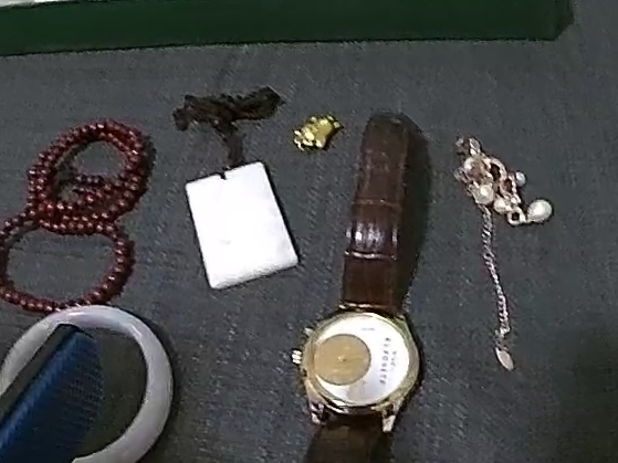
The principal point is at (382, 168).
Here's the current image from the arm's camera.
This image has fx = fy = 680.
Find the white rectangular pendant in the camera frame (x forward, y right, z up) and report its coordinates in mm. -> 265, -59, -34
Tell me the coordinates of the brown-strapped wristwatch in the camera's frame of reference, where the axes are x forward, y right, z up, in mm. -> 220, -10, -74
How is the small gold charm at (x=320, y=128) positioned relative to the camera? Give its x, y, z in mm, where the axes are x forward, y right, z up. -> 302, -30, 6
